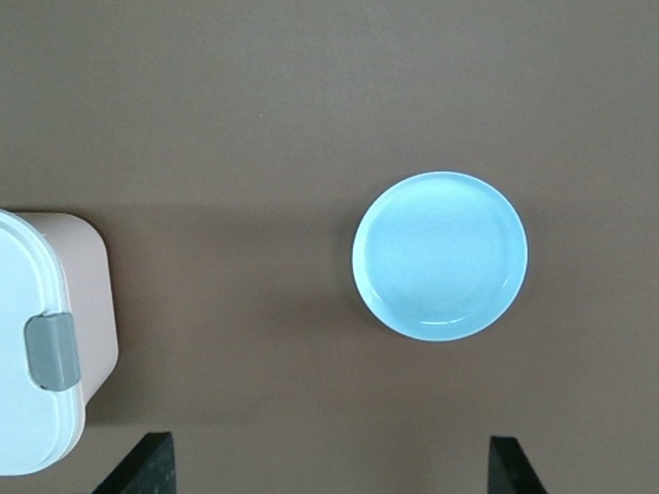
width across the blue plate at <440, 245>: 182 millimetres
